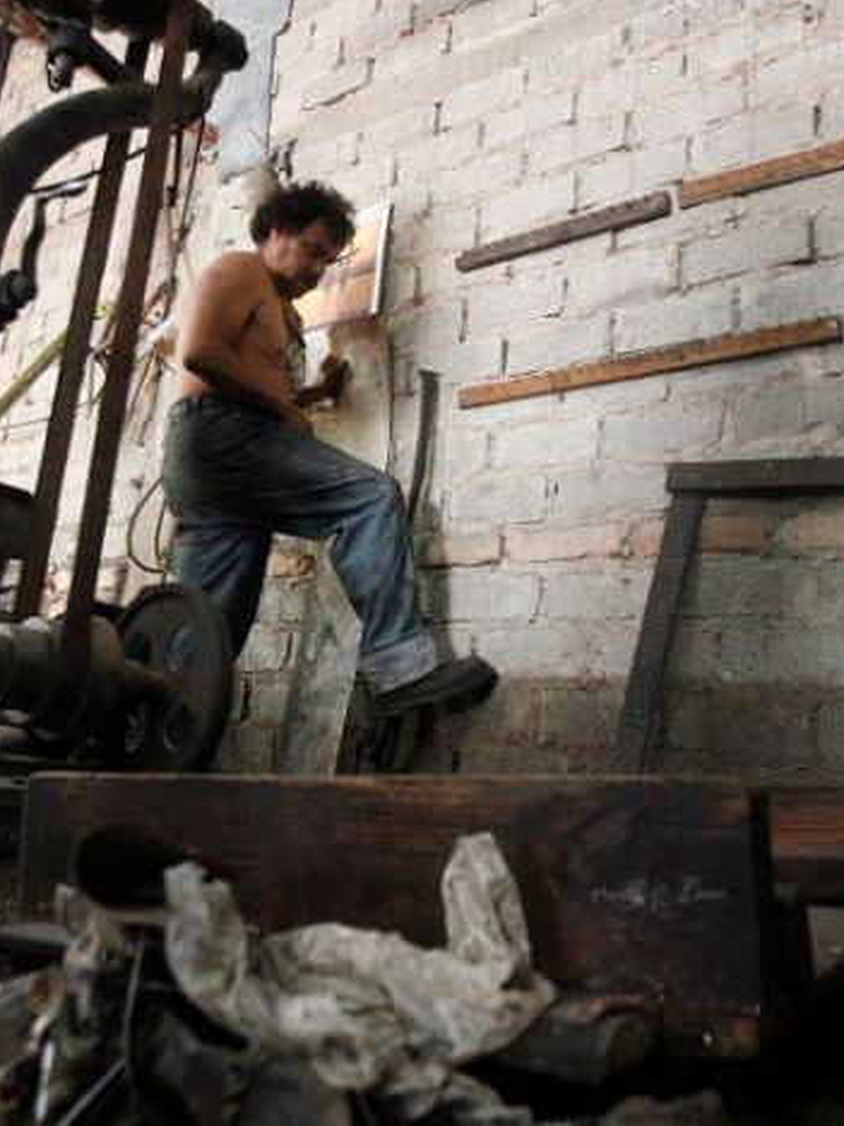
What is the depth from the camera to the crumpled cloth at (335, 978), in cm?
74.7
